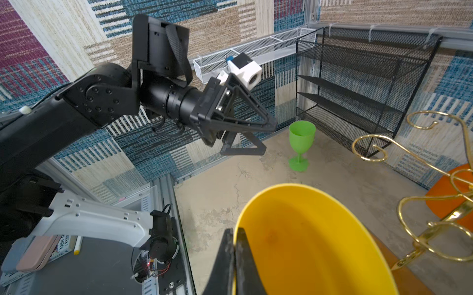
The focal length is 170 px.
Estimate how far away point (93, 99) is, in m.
0.200
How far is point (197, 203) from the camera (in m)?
0.616
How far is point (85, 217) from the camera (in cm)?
31.4
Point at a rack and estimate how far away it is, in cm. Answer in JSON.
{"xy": [358, 94], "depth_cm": 57.4}
